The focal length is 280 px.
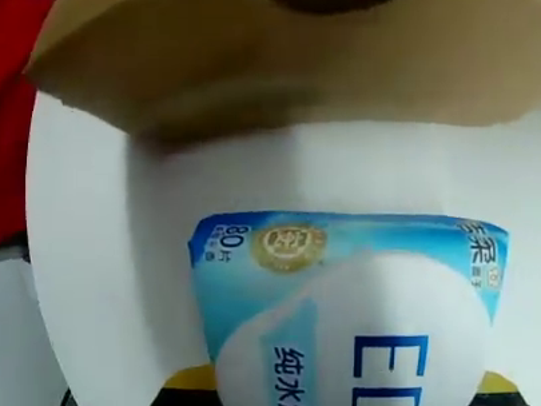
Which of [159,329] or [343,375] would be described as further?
[159,329]

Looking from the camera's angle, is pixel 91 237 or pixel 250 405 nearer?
pixel 250 405

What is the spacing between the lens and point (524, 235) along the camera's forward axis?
0.10 metres

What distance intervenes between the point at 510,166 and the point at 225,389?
159mm

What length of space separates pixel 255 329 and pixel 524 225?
143 millimetres

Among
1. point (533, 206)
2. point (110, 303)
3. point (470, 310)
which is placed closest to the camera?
point (470, 310)

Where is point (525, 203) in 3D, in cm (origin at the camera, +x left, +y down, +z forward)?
(-13.1, -0.5, 10.3)

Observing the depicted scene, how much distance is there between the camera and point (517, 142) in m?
0.10

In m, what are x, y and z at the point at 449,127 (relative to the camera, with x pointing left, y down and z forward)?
(-0.084, -0.040, 0.114)

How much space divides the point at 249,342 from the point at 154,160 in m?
0.11

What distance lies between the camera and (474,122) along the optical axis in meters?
0.11

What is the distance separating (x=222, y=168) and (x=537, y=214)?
0.17m

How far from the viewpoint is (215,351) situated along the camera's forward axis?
6.5cm

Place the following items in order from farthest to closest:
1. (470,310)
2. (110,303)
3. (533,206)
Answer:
(110,303), (533,206), (470,310)

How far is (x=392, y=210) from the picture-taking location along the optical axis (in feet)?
0.39

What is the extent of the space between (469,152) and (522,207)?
0.04 m

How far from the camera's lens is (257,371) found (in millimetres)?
60

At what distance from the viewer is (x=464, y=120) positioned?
0.350 ft

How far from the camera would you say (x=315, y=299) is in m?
0.06

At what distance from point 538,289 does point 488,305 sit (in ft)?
0.36

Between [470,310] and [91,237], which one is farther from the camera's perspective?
[91,237]

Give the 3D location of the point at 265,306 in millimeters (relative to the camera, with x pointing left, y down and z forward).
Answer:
(2, 24, 62)

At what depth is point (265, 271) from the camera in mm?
64
